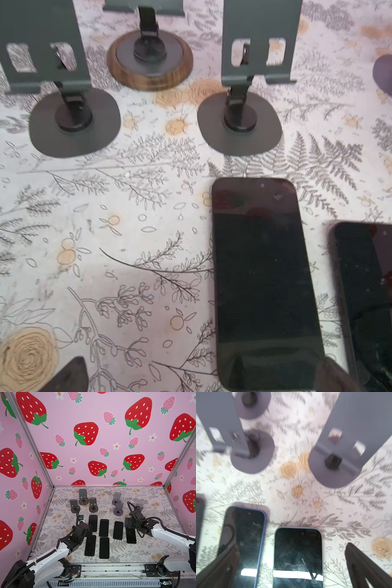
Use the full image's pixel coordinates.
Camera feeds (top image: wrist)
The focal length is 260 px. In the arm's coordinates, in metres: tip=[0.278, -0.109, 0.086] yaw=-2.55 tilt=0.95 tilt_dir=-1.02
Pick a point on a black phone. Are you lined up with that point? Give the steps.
Black phone: pixel (261, 279)
Where the gripper would land, going straight down: (193, 370)
Gap right in the picture ≈ 0.048 m
Gap up in the picture ≈ 0.054 m
Picture right, in the arm's axes = (cos(yaw), sin(yaw)) = (cos(-2.55), sin(-2.55)) = (-0.830, -0.558)
Picture up, in the arm's axes = (-sin(yaw), cos(yaw)) = (0.558, -0.830)
Move = gap right × picture right + gap up × picture up = 0.048 × (-0.830, -0.558) + 0.054 × (0.558, -0.830) = (-0.010, -0.072) m
New position = tip + move = (0.278, -0.109) + (-0.010, -0.072) = (0.268, -0.181) m
Distance to move = √((-0.010)² + (-0.072)²) = 0.073 m
Lined up (within 0.02 m)? 0.073 ≥ 0.02, so no
